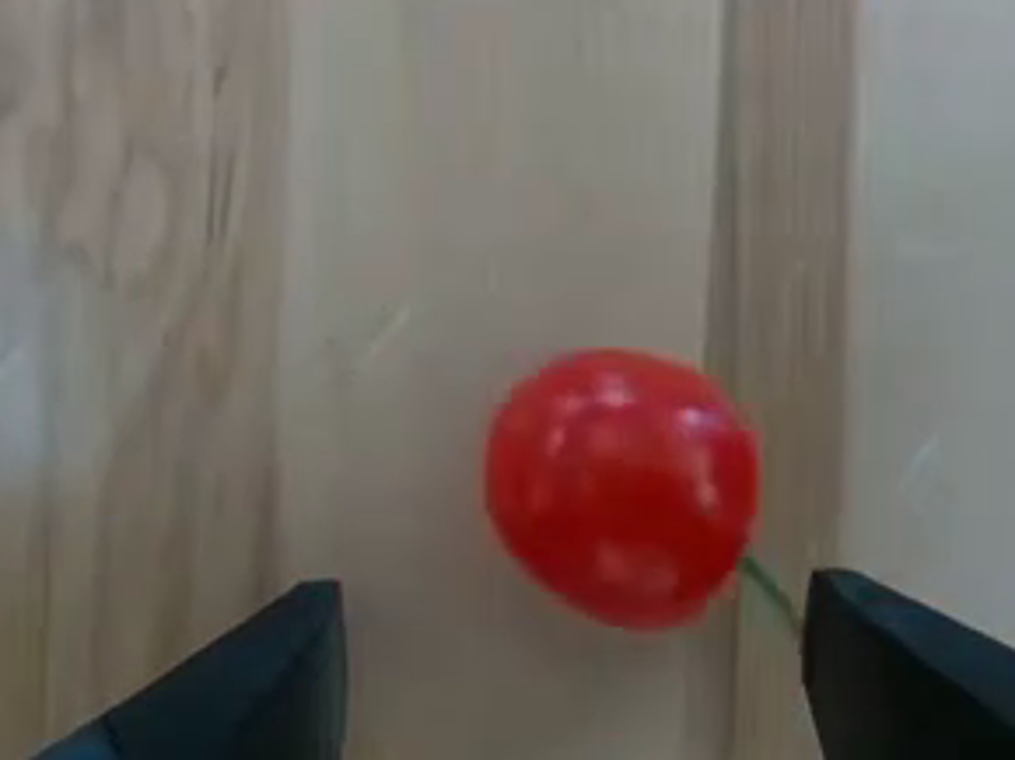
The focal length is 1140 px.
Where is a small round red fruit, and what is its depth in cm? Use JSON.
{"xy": [621, 450], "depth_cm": 10.6}
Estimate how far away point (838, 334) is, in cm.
12.2
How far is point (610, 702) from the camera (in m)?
0.120
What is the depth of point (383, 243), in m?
0.114
